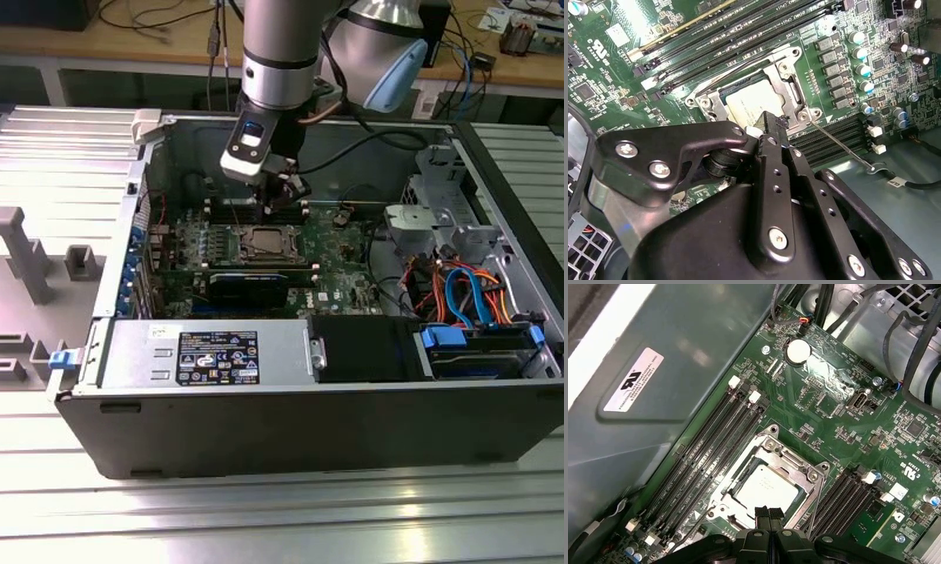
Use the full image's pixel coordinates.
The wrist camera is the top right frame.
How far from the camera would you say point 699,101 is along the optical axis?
0.626ft

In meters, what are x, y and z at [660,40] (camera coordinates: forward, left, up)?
(0.169, 0.069, 0.073)

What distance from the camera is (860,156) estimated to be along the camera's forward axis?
0.226 metres

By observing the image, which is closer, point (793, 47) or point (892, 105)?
point (793, 47)

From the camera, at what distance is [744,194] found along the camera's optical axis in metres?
0.084

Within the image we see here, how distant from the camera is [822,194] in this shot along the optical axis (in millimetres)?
96

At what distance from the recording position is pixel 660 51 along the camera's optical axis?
0.172 meters

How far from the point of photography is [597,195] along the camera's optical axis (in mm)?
73

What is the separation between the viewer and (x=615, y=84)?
7.31 inches

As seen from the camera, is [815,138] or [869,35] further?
[815,138]

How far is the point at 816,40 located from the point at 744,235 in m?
0.155

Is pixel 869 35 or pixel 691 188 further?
pixel 691 188

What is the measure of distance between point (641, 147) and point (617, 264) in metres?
0.252

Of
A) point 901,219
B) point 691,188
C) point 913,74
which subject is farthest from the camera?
point 691,188

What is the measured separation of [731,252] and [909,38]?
19.9 centimetres

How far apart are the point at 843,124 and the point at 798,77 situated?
6.1 cm

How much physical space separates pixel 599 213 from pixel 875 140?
200mm

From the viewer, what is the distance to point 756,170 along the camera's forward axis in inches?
3.85

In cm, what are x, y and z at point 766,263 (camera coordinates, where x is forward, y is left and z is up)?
(6.0, -0.3, -3.3)

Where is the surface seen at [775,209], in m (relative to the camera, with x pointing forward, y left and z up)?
(0.075, -0.007, -0.023)

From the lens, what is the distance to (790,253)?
0.209ft

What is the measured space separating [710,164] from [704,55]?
10.0 centimetres

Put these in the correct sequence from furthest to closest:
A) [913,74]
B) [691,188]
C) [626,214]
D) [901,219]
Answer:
1. [691,188]
2. [913,74]
3. [901,219]
4. [626,214]
